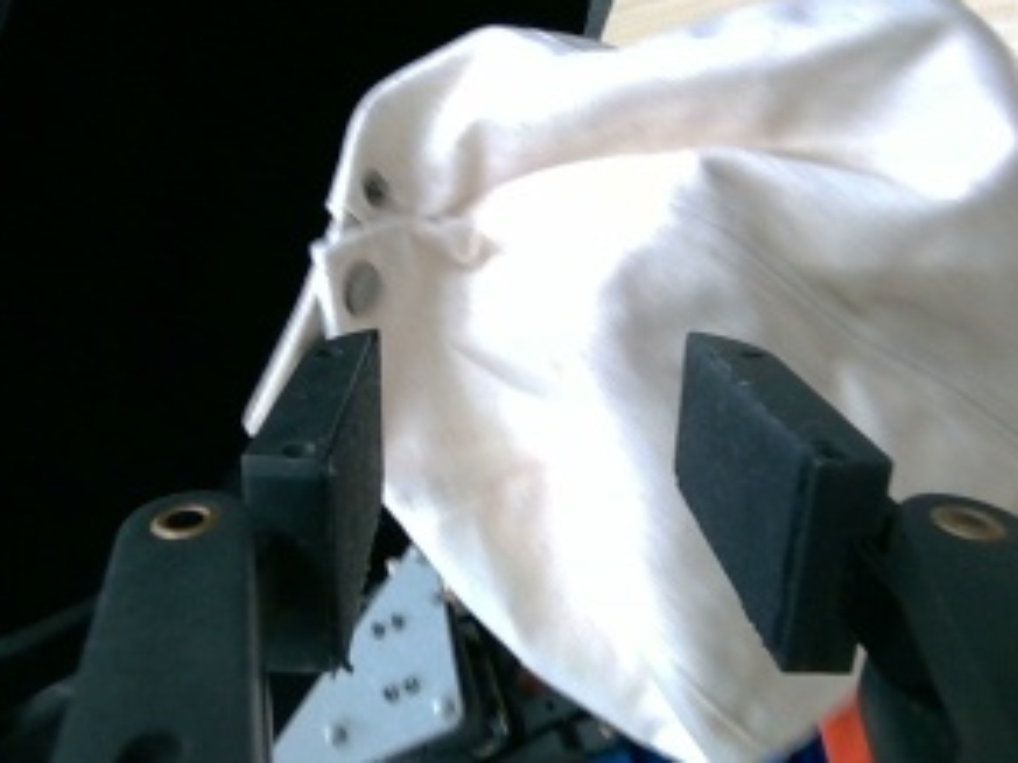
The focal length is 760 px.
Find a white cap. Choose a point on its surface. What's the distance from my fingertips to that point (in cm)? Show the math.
Where the fingertips would meet: at (527, 386), depth ≈ 11.2 cm
White cap: at (704, 274), depth ≈ 15.6 cm
Forward = object depth − fingertip depth = 15.6 − 11.2 = 4.4 cm
Right of the fingertips ≈ 4.0 cm
Down from the fingertips ≈ -2.0 cm
Distance = √(forward² + right² + down²) = √(4.4² + 4.0² + (-2.0)²) = 6.3 cm
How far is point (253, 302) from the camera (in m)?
1.21
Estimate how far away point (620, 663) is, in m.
0.18
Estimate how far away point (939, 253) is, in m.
0.16
